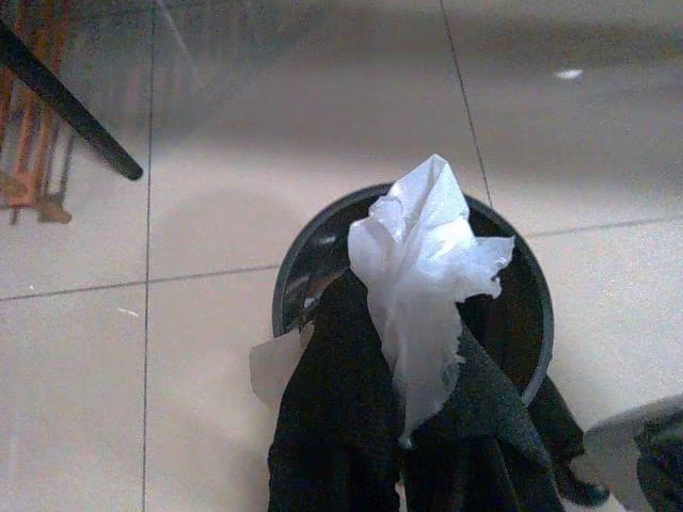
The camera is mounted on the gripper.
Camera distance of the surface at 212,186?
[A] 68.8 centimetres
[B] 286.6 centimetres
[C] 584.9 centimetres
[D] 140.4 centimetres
[A]
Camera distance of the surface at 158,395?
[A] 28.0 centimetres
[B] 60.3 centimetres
[B]
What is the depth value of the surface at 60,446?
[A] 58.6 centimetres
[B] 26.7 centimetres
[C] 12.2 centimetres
[A]
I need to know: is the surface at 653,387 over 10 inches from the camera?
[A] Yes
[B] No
[A]
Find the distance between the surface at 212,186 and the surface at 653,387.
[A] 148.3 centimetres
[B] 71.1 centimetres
[B]
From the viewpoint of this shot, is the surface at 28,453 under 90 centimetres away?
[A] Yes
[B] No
[A]
